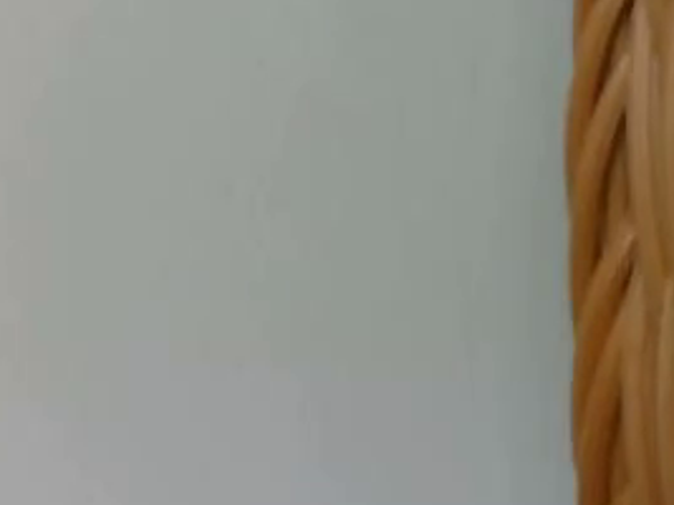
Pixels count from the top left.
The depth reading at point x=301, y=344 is 0.30 m.
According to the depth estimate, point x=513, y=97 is 0.33 m from the camera.
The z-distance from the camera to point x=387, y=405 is 0.31 m.
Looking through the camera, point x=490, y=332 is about 0.32 m away.
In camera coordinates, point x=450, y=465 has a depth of 0.32 m.
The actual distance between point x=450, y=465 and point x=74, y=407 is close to 0.08 m.
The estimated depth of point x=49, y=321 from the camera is 0.28 m.
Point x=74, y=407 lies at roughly 0.28 m from the camera.
